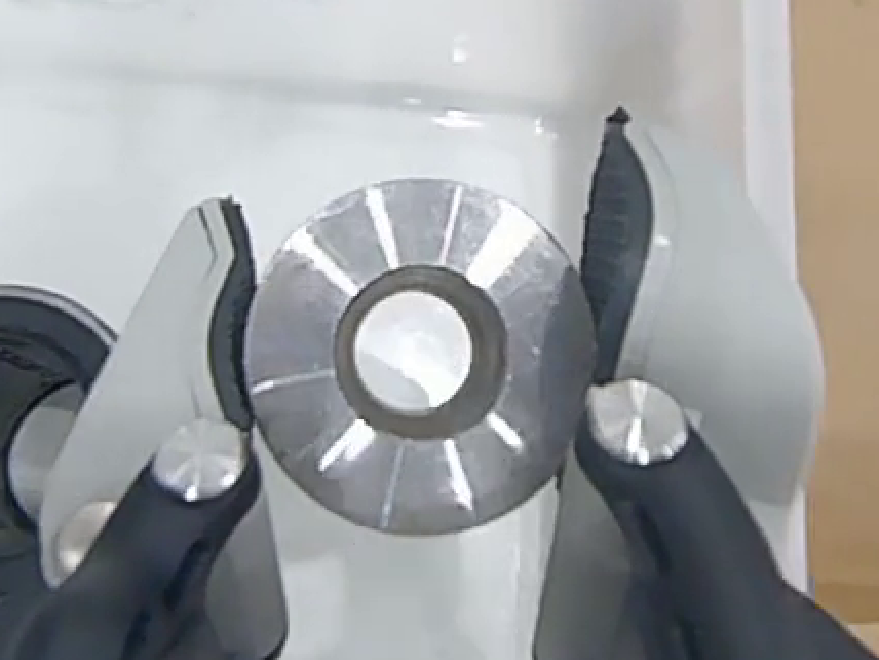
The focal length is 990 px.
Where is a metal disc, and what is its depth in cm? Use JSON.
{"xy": [417, 334], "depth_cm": 11.7}
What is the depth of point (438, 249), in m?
0.118
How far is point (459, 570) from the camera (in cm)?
22.7
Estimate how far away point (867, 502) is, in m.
0.238
